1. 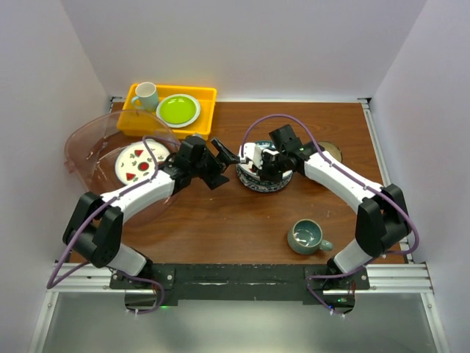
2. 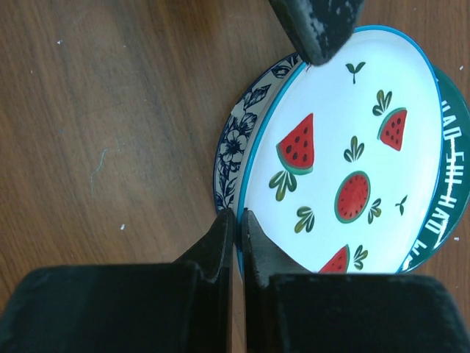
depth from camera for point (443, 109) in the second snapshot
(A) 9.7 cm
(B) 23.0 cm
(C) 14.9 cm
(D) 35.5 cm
B
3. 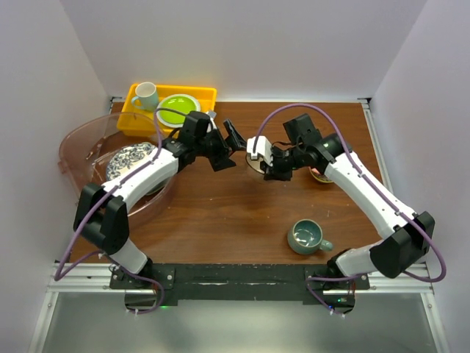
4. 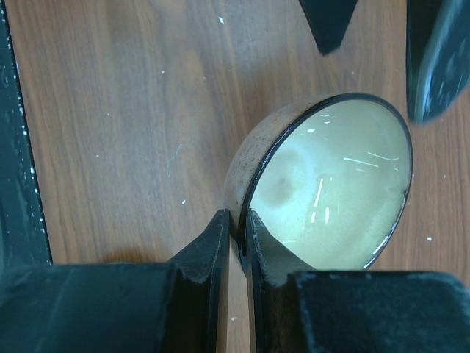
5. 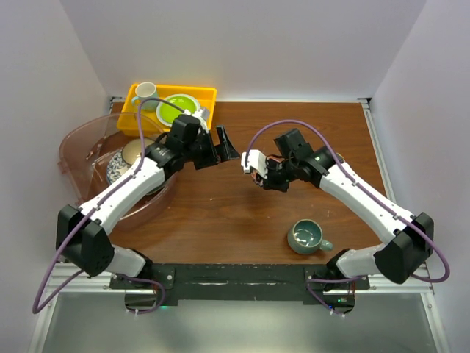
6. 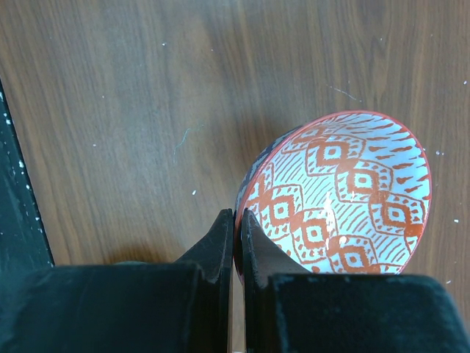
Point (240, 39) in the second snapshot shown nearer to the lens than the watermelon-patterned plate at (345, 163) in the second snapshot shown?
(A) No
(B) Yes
A
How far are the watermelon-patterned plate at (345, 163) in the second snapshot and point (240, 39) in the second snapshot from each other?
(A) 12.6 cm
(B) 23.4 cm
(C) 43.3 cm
A
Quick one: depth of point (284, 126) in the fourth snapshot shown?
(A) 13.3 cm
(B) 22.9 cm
A
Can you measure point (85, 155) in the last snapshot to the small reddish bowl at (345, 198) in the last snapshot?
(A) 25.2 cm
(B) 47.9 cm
A
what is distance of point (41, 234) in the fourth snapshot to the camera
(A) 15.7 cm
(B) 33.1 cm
B
